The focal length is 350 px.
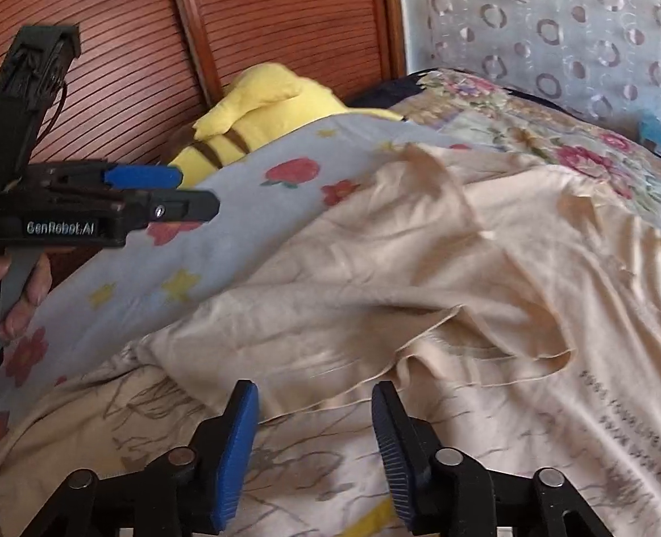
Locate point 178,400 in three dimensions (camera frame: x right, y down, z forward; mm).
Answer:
(-74, 63, 153)

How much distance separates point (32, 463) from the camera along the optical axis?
124 millimetres

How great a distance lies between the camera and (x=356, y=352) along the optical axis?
15.9cm

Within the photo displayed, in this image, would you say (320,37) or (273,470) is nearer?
(273,470)

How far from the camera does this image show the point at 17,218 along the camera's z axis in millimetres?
106

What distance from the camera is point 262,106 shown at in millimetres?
508

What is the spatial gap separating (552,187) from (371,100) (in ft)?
2.68

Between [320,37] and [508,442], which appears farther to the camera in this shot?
[320,37]

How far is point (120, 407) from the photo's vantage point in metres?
0.15

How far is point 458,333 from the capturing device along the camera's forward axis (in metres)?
0.16

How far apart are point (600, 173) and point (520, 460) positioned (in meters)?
0.92

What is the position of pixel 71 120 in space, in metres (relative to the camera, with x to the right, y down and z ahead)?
(-0.495, -0.307, 0.510)

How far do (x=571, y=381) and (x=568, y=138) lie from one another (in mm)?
1023

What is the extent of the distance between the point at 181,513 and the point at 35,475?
0.16 metres

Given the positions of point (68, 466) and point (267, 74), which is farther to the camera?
point (267, 74)

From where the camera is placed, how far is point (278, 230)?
23.8cm

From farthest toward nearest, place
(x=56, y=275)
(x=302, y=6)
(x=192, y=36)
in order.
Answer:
(x=302, y=6) → (x=192, y=36) → (x=56, y=275)

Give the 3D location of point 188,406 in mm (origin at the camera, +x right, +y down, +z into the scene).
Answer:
(-68, 65, 151)

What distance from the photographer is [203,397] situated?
0.15 meters

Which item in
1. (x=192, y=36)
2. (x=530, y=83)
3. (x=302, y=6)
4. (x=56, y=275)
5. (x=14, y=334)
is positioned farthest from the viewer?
(x=530, y=83)

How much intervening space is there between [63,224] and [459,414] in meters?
0.19

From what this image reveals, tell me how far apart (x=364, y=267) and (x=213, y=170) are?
0.37 metres

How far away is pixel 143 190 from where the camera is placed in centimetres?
15.4
